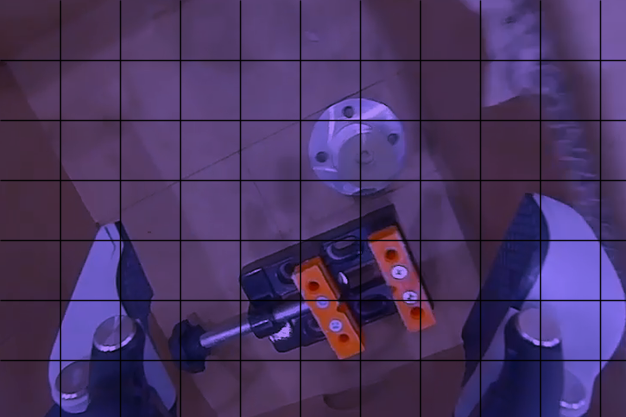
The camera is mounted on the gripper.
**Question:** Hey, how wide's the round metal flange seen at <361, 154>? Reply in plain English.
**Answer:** Around 5.7 centimetres across.

